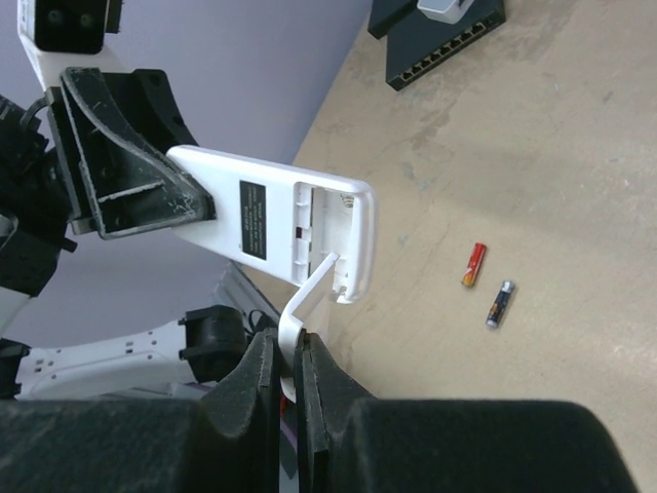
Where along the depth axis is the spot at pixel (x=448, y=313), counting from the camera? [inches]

Approximately 17.6 in

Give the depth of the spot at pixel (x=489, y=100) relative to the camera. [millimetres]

Approximately 502 mm

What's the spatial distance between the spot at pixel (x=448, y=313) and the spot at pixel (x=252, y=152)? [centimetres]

Approximately 47.5 cm

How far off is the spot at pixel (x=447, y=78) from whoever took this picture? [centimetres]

Approximately 56.5 cm

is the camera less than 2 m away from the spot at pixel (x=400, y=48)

Yes

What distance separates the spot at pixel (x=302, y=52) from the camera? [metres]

Approximately 0.763 m

